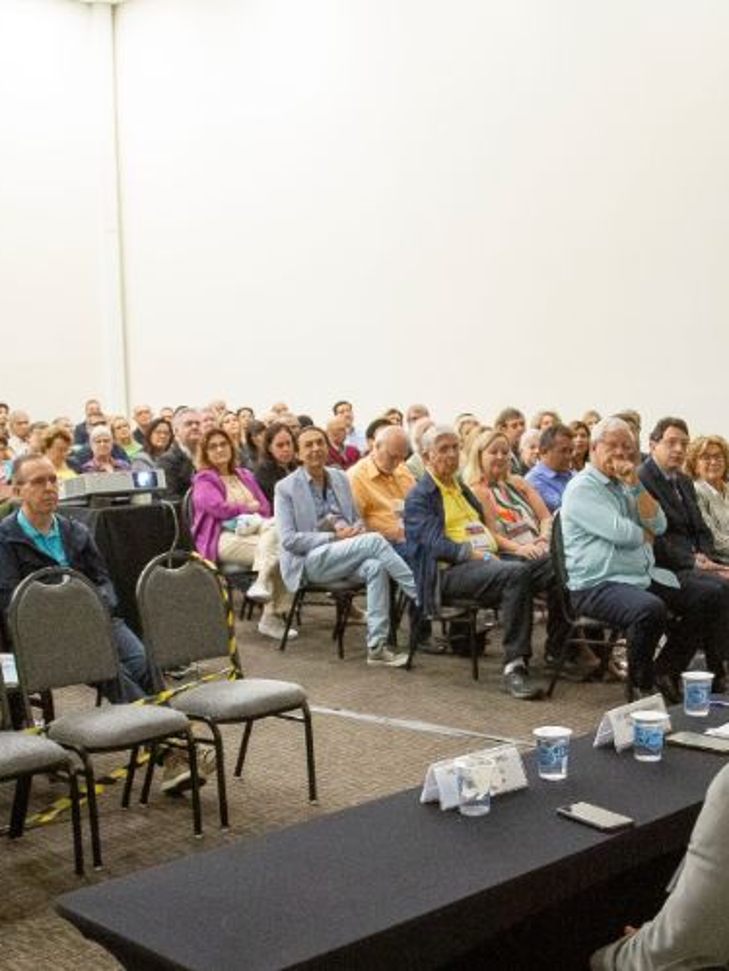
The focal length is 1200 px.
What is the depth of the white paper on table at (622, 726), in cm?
260.7
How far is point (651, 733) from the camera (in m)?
2.553
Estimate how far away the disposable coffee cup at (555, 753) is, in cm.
239.6
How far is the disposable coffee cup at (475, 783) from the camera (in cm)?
221.7
